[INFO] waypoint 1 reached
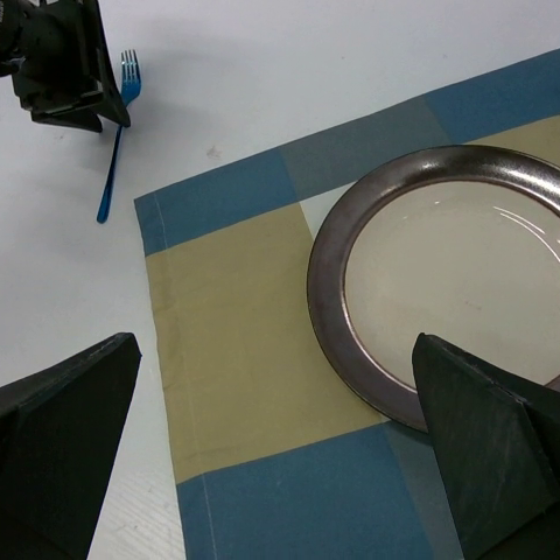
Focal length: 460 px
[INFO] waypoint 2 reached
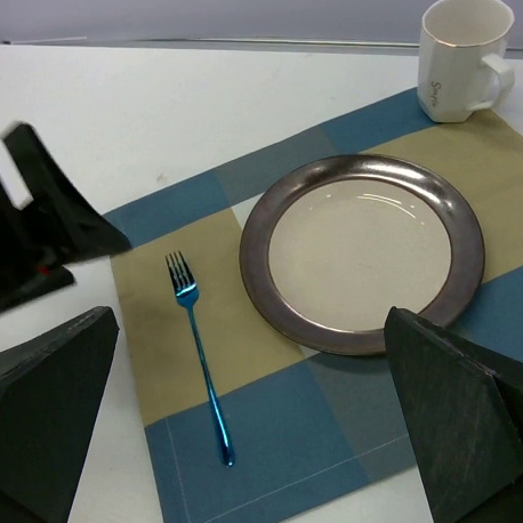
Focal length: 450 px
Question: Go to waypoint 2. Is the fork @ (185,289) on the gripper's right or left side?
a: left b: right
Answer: a

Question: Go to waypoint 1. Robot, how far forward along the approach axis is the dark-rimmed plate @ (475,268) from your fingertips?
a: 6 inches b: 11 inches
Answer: a

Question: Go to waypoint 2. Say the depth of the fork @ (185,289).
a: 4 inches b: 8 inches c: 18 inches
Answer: c

